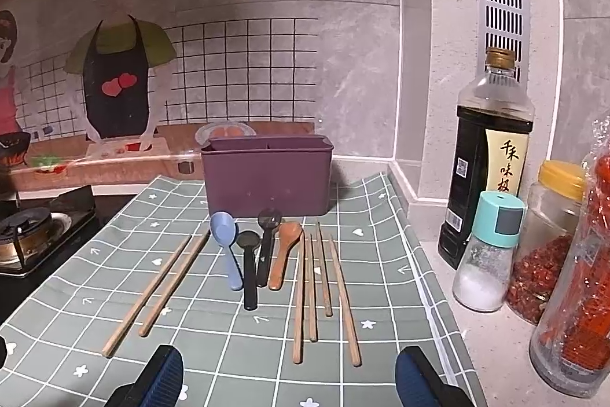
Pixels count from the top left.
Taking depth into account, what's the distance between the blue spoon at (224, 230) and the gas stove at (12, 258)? 328 millimeters
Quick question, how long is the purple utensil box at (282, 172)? 179 millimeters
